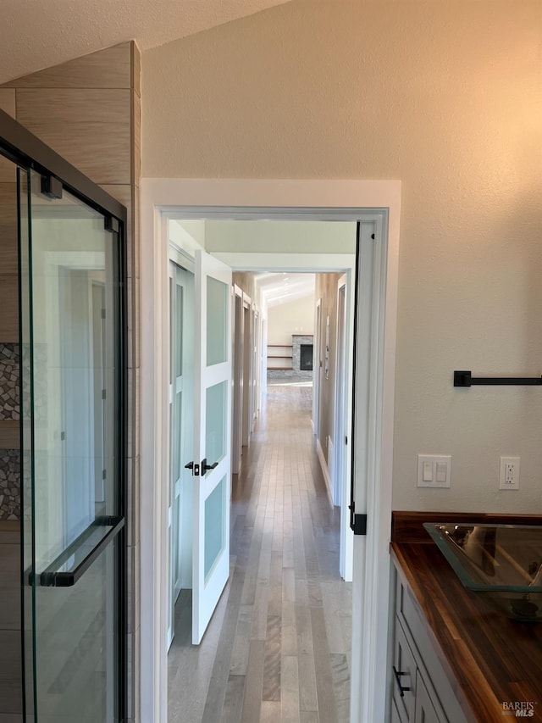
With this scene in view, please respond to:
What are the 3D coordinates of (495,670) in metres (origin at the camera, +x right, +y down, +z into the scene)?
(0.48, 0.66, 1.06)

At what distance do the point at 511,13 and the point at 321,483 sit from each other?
4.81 m

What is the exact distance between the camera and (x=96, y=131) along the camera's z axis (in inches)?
61.8

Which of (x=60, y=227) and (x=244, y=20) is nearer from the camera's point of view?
(x=60, y=227)

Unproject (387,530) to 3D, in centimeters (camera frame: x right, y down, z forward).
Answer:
(41, 59, 171)

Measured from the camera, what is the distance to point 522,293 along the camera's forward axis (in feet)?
5.51

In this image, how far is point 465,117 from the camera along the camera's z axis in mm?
1620

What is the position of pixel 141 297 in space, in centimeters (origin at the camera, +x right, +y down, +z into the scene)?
(-44, -22, 168)

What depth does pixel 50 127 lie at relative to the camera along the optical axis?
62.1 inches

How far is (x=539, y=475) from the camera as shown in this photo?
1709 millimetres

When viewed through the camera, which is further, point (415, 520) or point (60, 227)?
point (415, 520)

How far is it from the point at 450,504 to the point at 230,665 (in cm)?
153

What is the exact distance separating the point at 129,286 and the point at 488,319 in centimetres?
122

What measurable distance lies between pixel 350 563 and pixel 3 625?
7.23 ft

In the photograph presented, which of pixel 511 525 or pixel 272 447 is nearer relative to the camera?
pixel 511 525

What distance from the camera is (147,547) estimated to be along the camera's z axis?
171 cm

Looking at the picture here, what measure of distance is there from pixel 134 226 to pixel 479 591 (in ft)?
4.78

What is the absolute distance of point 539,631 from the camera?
118 cm

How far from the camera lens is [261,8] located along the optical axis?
1574 millimetres

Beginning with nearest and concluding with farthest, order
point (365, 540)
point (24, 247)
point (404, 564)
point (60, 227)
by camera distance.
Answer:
point (24, 247) < point (60, 227) < point (404, 564) < point (365, 540)

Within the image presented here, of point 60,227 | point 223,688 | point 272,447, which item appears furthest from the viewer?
point 272,447

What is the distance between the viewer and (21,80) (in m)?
1.58

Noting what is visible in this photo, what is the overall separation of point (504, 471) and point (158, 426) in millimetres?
1212
